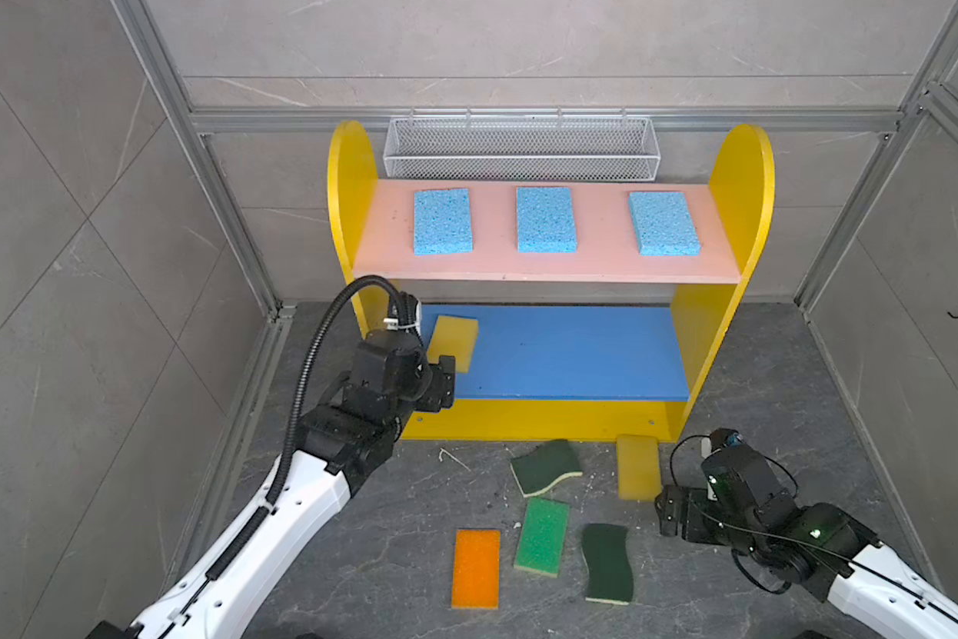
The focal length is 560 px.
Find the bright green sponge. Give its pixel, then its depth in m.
(541, 545), 0.871 m
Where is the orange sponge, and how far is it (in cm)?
(476, 557), 86.5 cm
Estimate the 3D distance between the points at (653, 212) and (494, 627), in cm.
63.1
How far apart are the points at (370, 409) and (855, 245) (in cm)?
102.3
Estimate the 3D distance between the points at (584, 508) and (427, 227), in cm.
51.8
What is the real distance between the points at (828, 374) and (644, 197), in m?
0.668
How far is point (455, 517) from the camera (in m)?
0.925
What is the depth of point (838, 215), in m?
1.097
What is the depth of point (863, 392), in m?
1.107
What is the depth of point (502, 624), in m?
0.816
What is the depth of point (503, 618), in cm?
82.1
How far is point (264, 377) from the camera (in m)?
1.134
